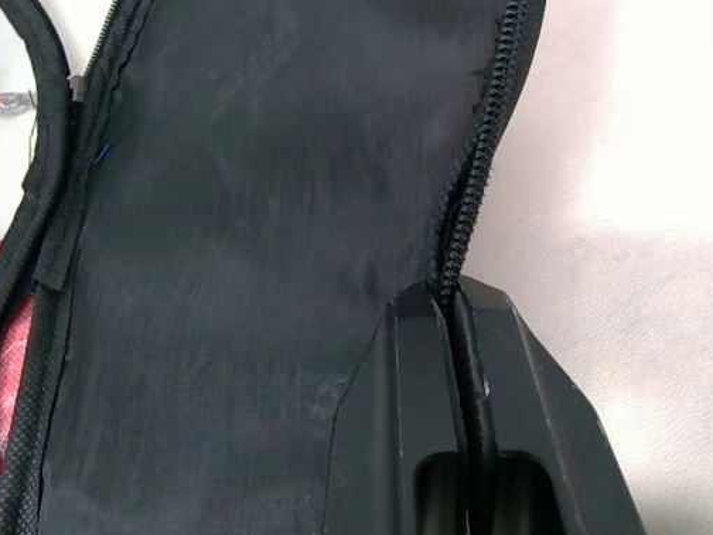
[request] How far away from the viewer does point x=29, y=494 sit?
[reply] 13.7 centimetres
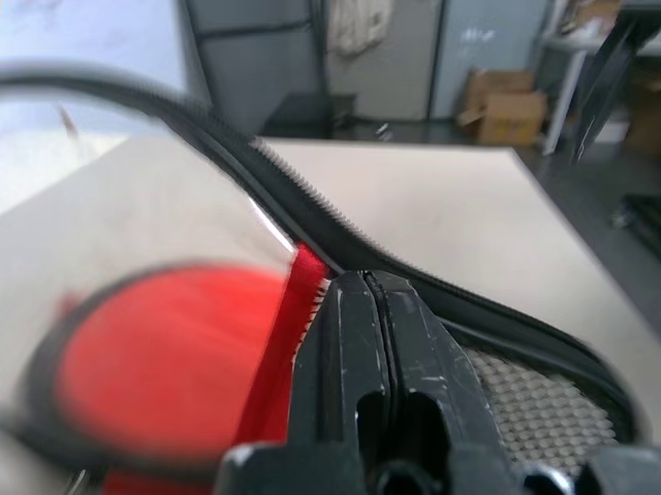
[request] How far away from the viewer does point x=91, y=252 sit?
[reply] 35.1 centimetres
